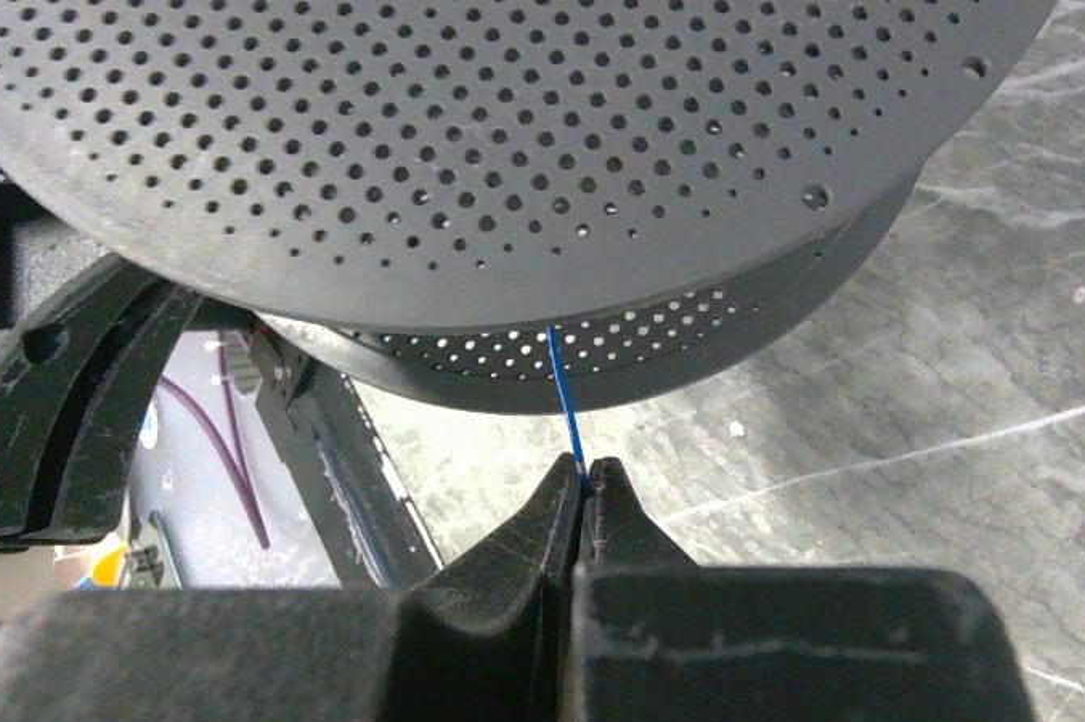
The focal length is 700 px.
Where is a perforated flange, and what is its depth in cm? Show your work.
Location: (419, 167)
Endpoints: (0, 166), (917, 166)
Span in the image = 917 - 0 = 917 px
Real span ≈ 12.8 cm
Distance = focal length × real span / span in the image = 700 × 12.8 / 917 = 9.8 cm
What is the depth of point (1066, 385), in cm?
21.6
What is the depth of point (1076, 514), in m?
0.217
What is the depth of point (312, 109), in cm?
9.7
